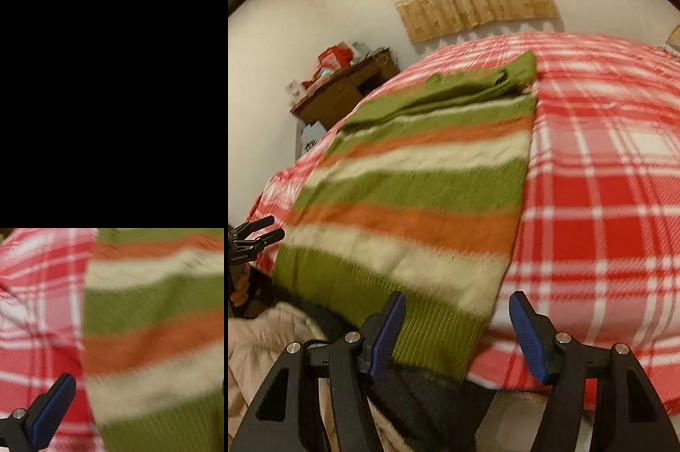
the striped knit sweater located at (201,304) depth (from camera) (mm):
150
the spot at pixel (187,262) distance from lens (mm):
171
estimated 3D distance, the striped knit sweater located at (201,304) to the red plaid bedspread located at (3,304) (mm):
218
